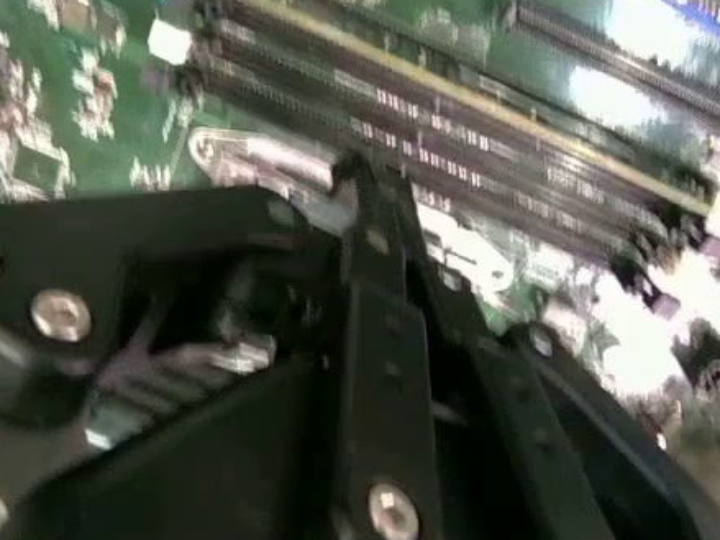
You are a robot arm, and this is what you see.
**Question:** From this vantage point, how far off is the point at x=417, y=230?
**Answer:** roughly 14.0 cm

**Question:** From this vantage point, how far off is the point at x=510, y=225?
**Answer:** roughly 19.2 cm

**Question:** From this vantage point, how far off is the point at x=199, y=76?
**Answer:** roughly 16.8 cm

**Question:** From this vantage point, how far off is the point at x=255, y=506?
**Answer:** roughly 6.8 cm

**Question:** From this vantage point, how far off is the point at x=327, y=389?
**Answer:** roughly 8.5 cm

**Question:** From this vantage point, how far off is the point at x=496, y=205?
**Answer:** roughly 18.9 cm

